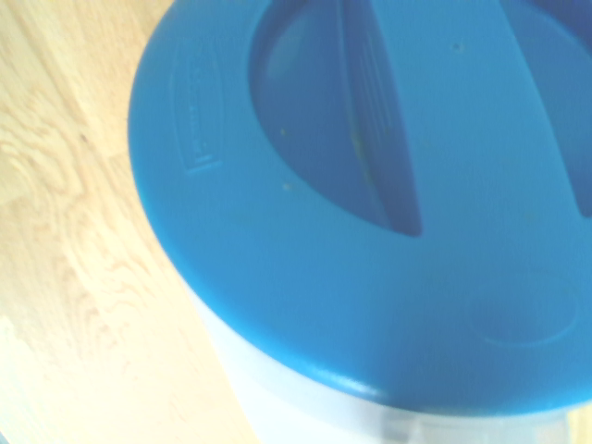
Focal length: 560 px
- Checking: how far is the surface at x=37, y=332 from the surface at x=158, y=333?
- 7.8 centimetres.
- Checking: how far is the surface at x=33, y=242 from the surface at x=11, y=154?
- 5.8 centimetres.
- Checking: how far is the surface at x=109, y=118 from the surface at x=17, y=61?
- 5.9 centimetres.
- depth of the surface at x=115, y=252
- 37.3 centimetres.
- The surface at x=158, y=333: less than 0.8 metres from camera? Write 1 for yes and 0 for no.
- 1
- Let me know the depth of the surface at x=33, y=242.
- 36.1 centimetres.
